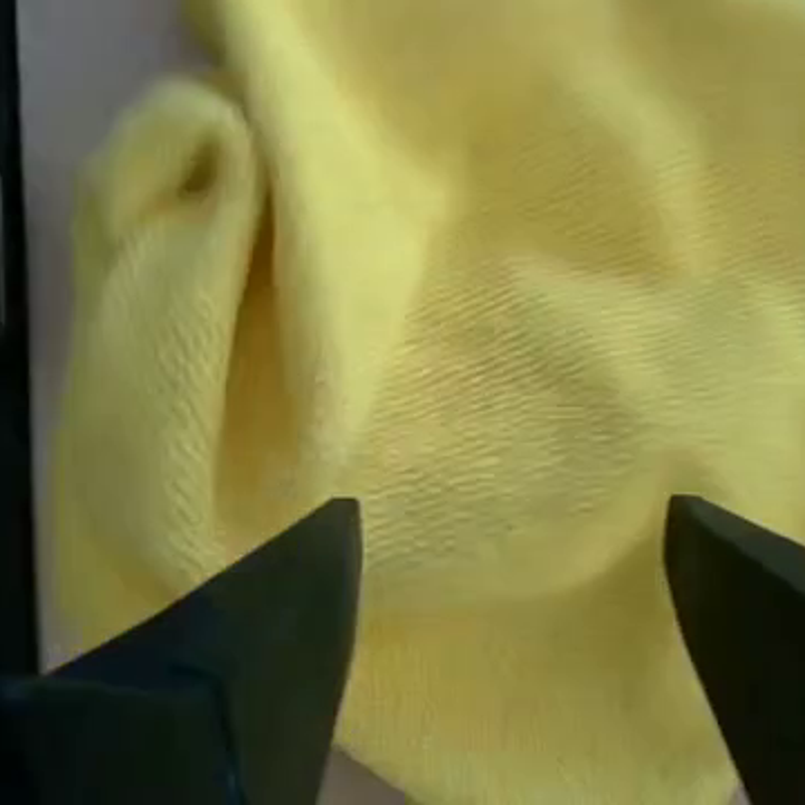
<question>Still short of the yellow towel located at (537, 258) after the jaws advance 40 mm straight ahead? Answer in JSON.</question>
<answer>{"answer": true}</answer>
